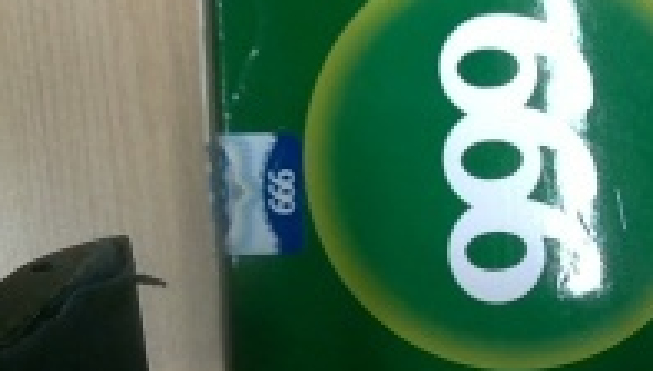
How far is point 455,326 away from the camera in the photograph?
9.0 cm

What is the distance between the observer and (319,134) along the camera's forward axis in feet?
0.300

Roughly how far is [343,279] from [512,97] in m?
0.031

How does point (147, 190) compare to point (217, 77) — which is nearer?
point (217, 77)

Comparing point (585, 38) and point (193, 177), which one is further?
point (193, 177)

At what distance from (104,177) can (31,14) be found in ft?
0.129

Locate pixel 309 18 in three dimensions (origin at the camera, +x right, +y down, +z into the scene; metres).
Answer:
(-0.002, -0.021, 0.092)

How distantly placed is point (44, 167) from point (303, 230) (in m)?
0.101

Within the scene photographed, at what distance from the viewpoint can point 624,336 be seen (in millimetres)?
88

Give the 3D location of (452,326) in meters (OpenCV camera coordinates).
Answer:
(0.016, 0.018, 0.090)

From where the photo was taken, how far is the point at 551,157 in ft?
0.291

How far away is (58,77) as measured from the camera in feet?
0.566

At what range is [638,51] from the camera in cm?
8.8

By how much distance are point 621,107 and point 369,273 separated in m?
0.038

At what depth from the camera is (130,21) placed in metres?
0.171

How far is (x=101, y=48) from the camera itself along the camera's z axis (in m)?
0.172

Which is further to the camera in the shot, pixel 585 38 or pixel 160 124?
pixel 160 124

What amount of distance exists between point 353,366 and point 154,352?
0.299 ft

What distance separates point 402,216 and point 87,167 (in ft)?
0.338

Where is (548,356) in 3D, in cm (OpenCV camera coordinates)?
(2.9, 2.2, 8.9)

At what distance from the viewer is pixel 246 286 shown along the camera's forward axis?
0.303 feet
